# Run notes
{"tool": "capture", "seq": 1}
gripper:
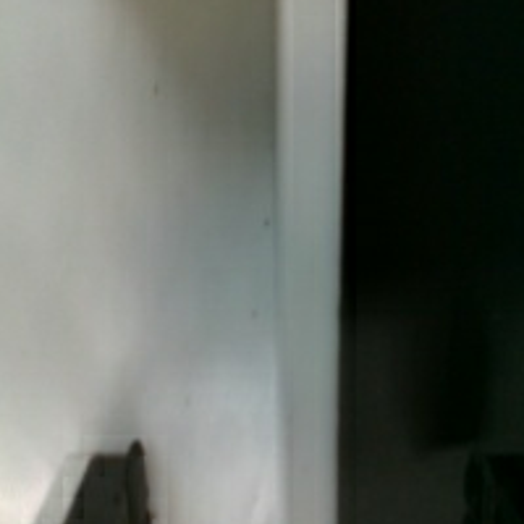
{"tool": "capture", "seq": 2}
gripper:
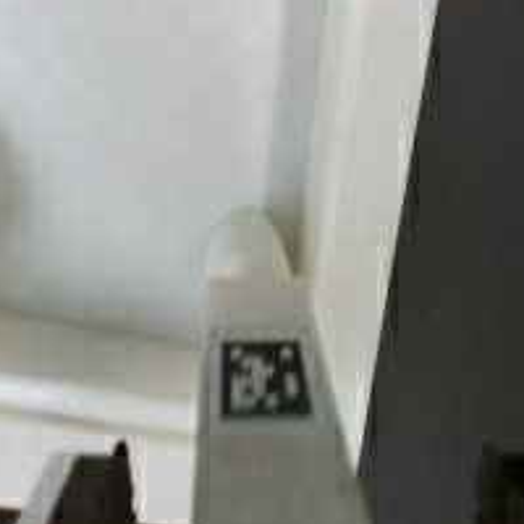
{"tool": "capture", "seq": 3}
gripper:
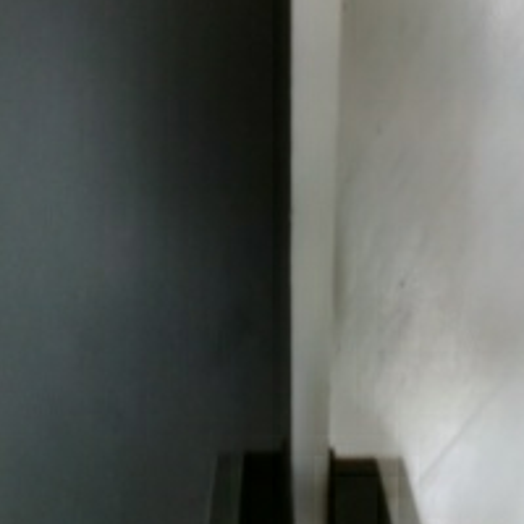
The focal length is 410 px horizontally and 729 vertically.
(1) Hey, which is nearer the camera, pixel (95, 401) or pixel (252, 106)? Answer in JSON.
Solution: {"result": "pixel (252, 106)"}
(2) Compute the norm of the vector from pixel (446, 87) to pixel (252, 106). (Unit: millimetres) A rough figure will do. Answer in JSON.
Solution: {"result_mm": 42}
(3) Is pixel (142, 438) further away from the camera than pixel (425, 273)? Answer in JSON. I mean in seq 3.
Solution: {"result": true}
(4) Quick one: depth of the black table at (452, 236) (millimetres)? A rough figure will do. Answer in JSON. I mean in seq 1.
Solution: {"result_mm": 82}
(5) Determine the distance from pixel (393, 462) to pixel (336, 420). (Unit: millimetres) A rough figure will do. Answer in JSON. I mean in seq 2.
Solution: {"result_mm": 121}
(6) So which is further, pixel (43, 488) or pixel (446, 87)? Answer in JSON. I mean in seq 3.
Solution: {"result": "pixel (43, 488)"}
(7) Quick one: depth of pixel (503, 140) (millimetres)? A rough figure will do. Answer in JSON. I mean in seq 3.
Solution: {"result_mm": 85}
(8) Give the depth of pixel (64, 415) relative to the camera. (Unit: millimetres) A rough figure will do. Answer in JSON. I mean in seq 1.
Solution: {"result_mm": 85}
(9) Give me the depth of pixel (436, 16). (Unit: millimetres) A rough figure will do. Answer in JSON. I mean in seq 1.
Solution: {"result_mm": 74}
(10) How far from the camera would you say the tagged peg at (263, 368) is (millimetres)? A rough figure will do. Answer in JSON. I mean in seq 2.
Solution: {"result_mm": 103}
